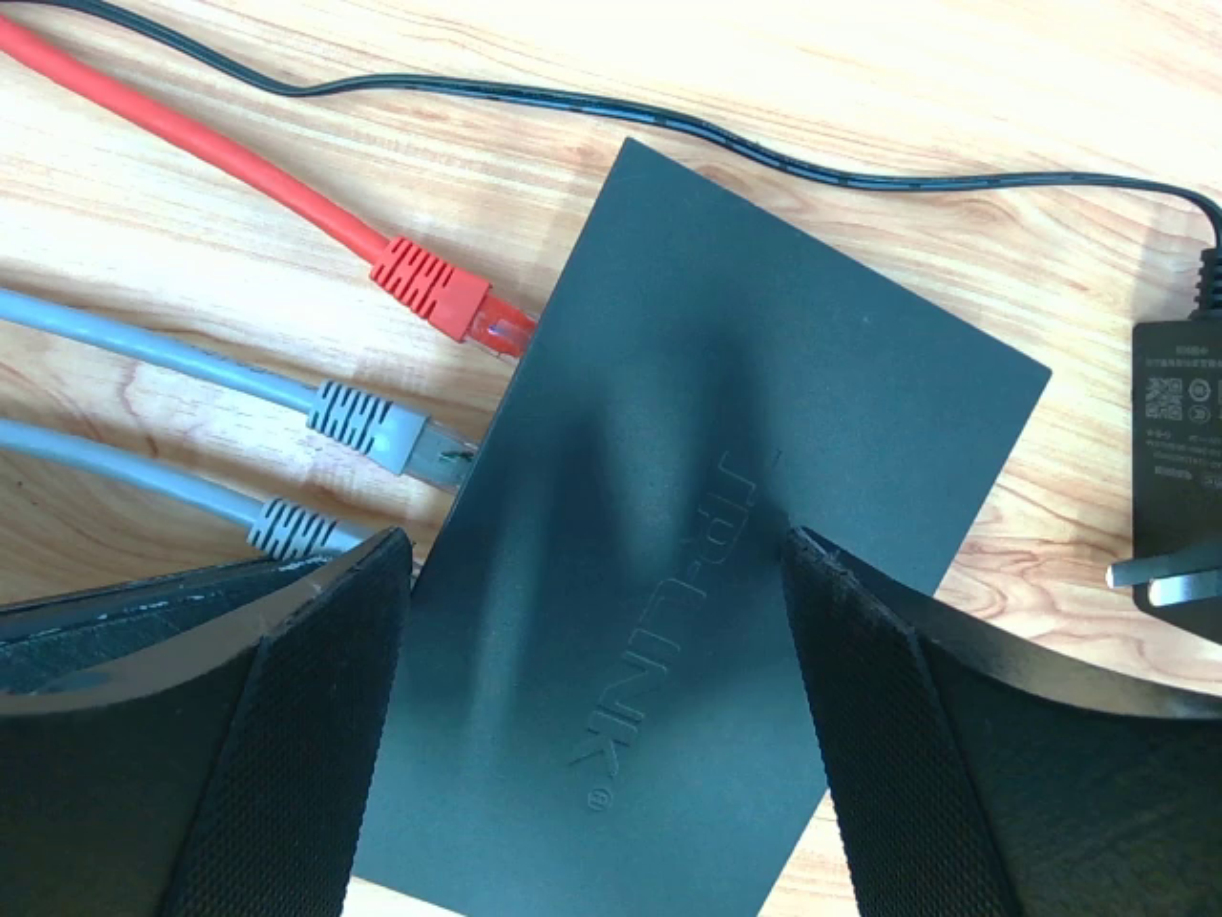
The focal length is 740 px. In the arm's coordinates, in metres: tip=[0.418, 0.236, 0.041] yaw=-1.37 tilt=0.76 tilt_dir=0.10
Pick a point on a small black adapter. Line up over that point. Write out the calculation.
Small black adapter: pixel (1173, 572)
Going straight down, the gripper lands at: (597, 556)
Offset right in the picture ≈ 0.136 m
Offset up in the picture ≈ -0.010 m
Picture right, in the arm's axes = (cos(yaw), sin(yaw)) = (cos(-1.37), sin(-1.37)) = (0.199, -0.980)
Picture up, in the arm's axes = (-sin(yaw), cos(yaw)) = (0.980, 0.199)
Move = offset right * picture right + offset up * picture up = 0.136 * (0.199, -0.980) + (-0.010) * (0.980, 0.199) = (0.017, -0.135) m
Goal = tip + move = (0.418, 0.236) + (0.017, -0.135) = (0.435, 0.101) m
Length of the move = sqrt(0.017^2 + (-0.135)^2) = 0.136 m
Lined up already (within 0.02 m)? 0.136 >= 0.02, so no
